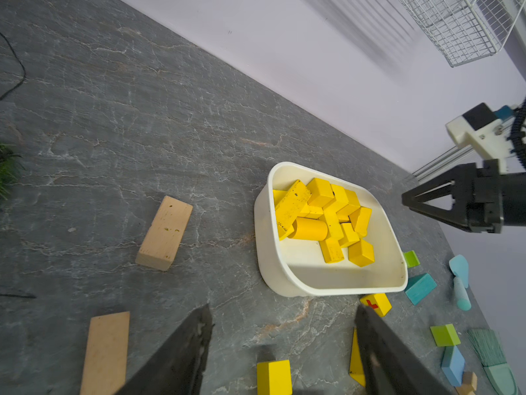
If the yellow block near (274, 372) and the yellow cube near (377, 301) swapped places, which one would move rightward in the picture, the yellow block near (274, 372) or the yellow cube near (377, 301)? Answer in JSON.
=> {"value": "the yellow block"}
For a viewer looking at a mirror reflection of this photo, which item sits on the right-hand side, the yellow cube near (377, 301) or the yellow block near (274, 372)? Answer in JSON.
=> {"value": "the yellow block"}
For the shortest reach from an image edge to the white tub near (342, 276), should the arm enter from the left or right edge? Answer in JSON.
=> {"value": "right"}
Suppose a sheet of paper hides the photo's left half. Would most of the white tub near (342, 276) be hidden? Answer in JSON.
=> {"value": "no"}
